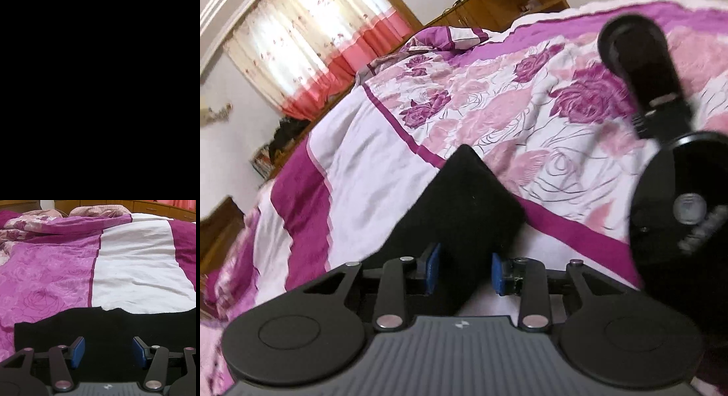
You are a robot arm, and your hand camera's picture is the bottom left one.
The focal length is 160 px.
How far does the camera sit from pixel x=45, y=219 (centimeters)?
It's 72.2cm away.
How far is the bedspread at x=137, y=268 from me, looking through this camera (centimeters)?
About 45.6cm.
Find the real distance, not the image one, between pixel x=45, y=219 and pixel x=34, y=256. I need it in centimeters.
It comes to 32.2cm.
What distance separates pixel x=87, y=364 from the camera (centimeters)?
Roughly 19.3cm from the viewpoint.
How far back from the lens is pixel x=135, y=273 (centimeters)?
43.3cm.
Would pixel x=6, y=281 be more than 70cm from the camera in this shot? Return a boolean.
False
